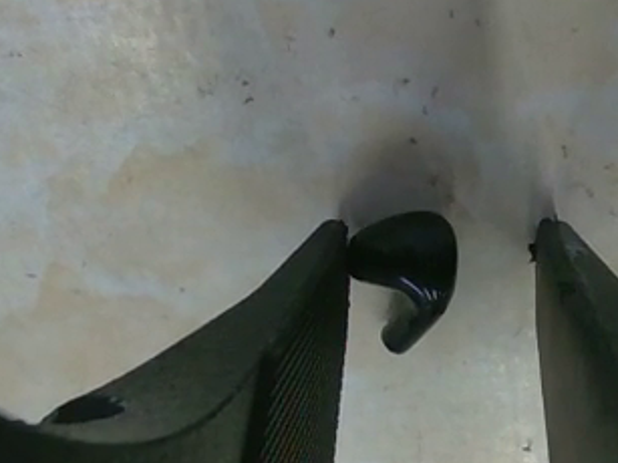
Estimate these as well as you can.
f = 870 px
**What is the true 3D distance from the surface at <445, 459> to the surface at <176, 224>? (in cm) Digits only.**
7.3

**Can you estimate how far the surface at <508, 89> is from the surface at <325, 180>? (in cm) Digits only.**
3.5

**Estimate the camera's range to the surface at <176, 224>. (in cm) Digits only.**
15.9

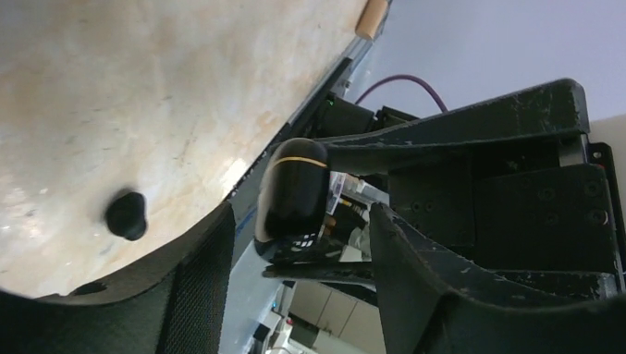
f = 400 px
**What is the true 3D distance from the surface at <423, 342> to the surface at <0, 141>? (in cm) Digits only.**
12.7

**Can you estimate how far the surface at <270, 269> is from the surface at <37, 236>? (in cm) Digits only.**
8.8

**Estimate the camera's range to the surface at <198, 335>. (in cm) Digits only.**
9.2

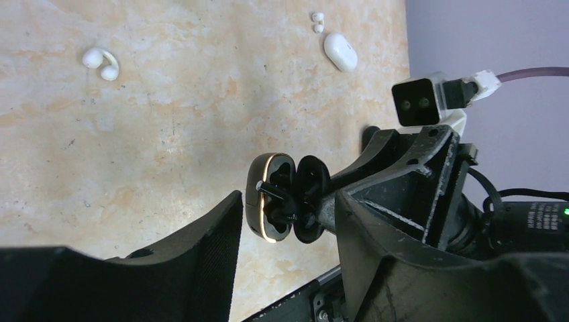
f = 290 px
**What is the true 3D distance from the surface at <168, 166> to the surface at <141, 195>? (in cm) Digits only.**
3.7

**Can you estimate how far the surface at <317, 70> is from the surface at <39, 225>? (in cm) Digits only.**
36.1

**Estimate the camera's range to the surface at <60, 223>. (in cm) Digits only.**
23.4

